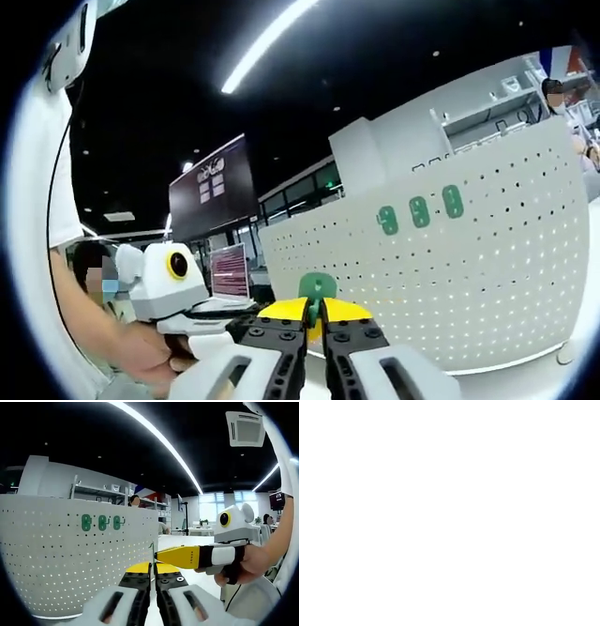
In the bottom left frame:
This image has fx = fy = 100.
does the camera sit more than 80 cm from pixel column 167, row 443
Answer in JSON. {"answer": true}
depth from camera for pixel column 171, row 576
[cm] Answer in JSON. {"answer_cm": 7.0}
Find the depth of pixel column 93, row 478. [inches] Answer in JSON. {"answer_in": 96.3}
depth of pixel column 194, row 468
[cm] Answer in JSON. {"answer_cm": 302.3}
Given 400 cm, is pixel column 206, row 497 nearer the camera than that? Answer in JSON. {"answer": false}
